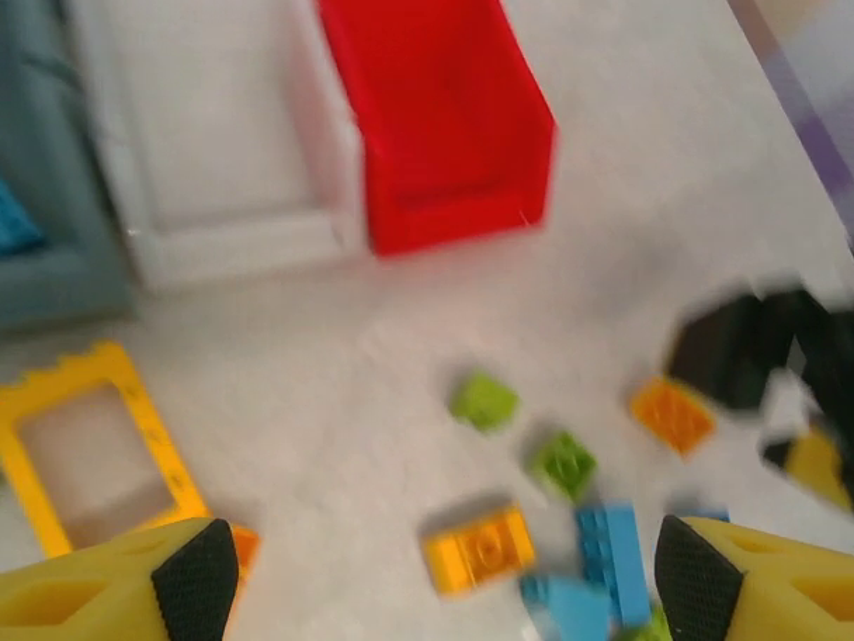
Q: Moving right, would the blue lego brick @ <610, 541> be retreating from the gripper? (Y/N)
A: Y
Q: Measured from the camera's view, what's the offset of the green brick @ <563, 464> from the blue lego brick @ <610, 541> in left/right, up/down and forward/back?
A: left: 2.3 cm / up: 4.0 cm / forward: 2.0 cm
